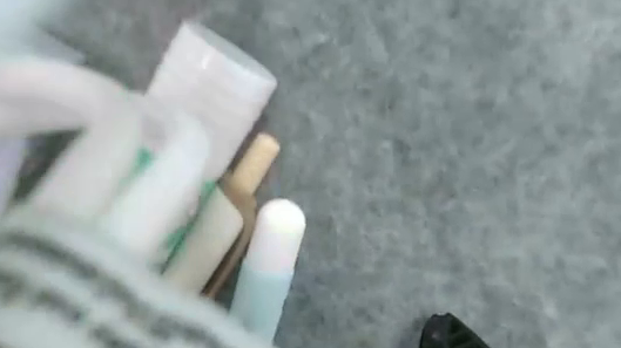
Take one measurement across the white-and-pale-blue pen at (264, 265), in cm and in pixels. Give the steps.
Physical span ≈ 1.1 cm
Edge pixels: (243, 260), (293, 274)
Span in the image = √((293 - 243)² + (274 - 260)²) = 52 px
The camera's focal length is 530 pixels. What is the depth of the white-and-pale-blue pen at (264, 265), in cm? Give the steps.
Depth = focal length × physical span / span in the image = 530 × 1.1 / 52 = 11.2 cm
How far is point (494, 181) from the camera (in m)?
0.107
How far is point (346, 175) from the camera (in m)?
0.107
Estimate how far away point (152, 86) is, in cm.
9.4
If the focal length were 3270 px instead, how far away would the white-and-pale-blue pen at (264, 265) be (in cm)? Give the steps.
Depth = focal length × physical span / span in the image = 3270 × 1.1 / 52 = 69.2 cm
